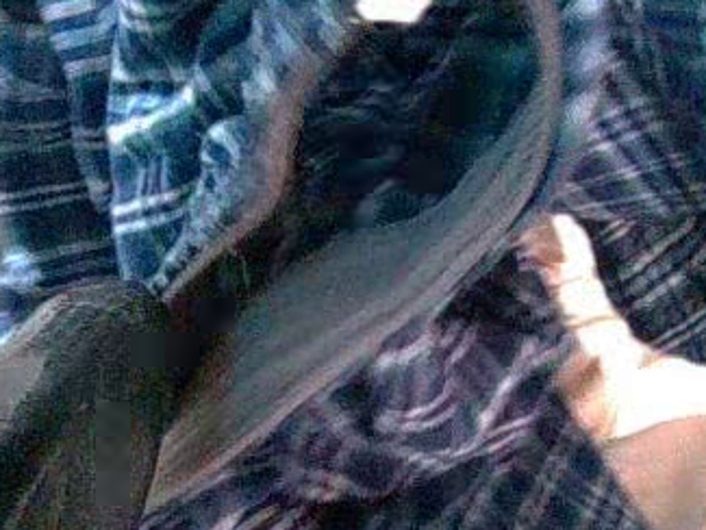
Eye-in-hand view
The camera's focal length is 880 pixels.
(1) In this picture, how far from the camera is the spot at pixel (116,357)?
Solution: 3.3 in
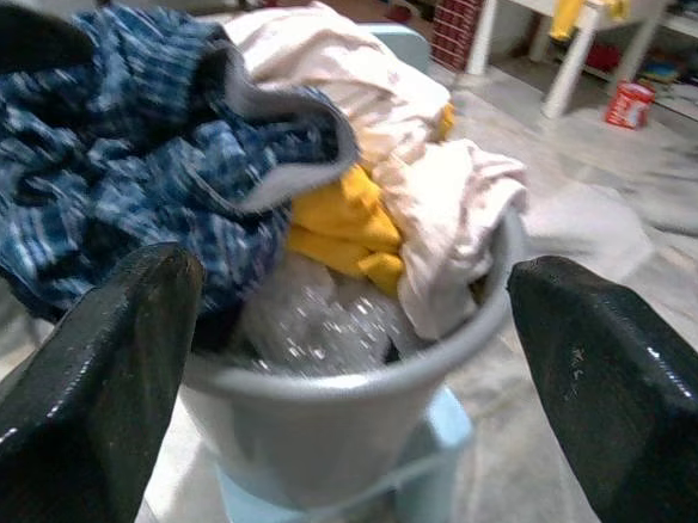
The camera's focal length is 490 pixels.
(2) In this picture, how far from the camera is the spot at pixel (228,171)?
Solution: 10.9 in
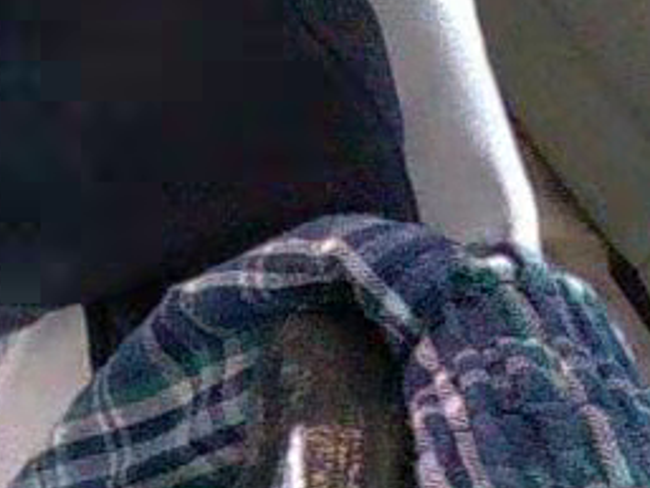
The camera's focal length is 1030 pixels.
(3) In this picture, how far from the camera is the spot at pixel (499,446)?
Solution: 2.5 in
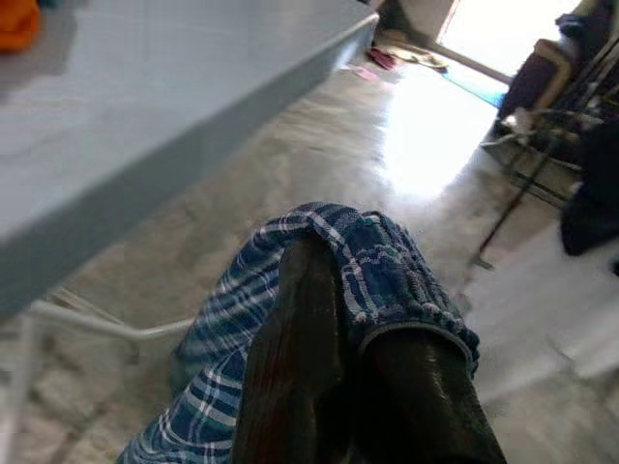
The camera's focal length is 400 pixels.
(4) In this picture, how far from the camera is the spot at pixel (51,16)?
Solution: 10.2 in
